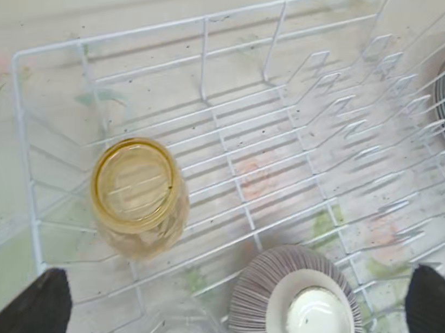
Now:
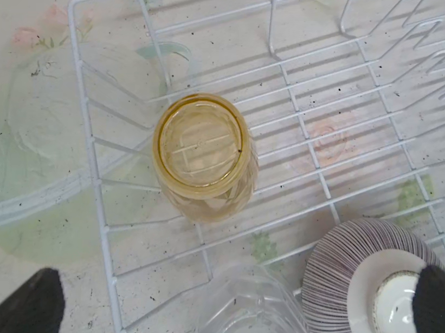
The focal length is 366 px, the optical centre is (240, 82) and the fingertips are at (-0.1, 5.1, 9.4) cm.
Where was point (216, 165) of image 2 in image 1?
[150, 202]
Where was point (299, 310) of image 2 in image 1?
out of view
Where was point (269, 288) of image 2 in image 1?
[197, 314]
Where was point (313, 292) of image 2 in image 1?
[237, 316]
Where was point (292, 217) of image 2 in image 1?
[220, 249]
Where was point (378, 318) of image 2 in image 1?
[290, 330]
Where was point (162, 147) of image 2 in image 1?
[100, 188]
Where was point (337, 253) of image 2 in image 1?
[259, 277]
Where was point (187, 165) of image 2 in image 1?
[123, 204]
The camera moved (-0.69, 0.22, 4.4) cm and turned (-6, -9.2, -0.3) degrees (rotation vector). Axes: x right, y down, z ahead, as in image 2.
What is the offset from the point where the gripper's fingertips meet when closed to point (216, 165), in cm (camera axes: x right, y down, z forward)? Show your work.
Match in image 1: (150, 202)
Lens distortion: small
Without the rotation = (150, 202) rotated by (6, 9.2, 0.3) degrees = (212, 158)
Shift in y = 158 − 165 = -7 px, too small to triangulate
Depth ≈ 22.6 cm
Right of the camera ≈ -1.5 cm
Down from the camera ≈ 4.7 cm
Offset = (right, down, depth) − fingertips = (-1.5, 4.7, 22.6) − (-0.1, 5.1, 9.4) = (-1.4, -0.4, 13.2) cm
If I closed now, would that point be between the fingertips? no
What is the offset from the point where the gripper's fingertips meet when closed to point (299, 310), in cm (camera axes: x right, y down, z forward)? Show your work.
Match in image 1: out of view, so can't triangulate
Depth ≈ 20.5 cm
Right of the camera ≈ 3.3 cm
Down from the camera ≈ 12.0 cm
Offset = (right, down, depth) − fingertips = (3.3, 12.0, 20.5) − (-0.1, 5.1, 9.4) = (3.4, 6.9, 11.1) cm
If I closed now, would that point be between the fingertips? no
